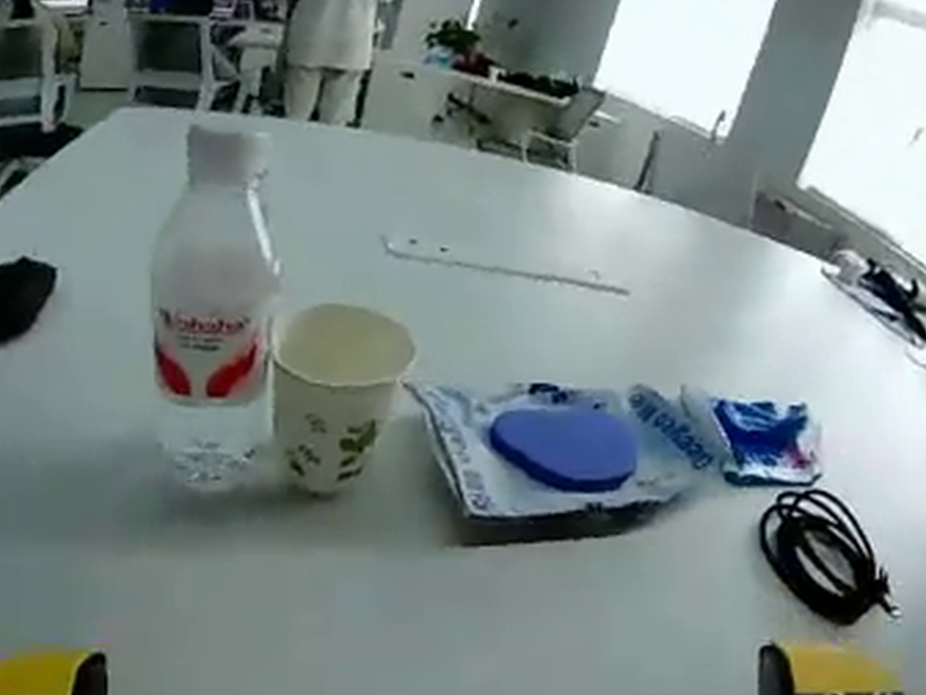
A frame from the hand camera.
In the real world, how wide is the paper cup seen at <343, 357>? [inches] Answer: 2.2 in
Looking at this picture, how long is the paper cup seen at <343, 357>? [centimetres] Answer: 9.2 cm
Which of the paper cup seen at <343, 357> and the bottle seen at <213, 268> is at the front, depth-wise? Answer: The bottle
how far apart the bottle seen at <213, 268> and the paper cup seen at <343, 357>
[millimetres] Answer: 102 mm
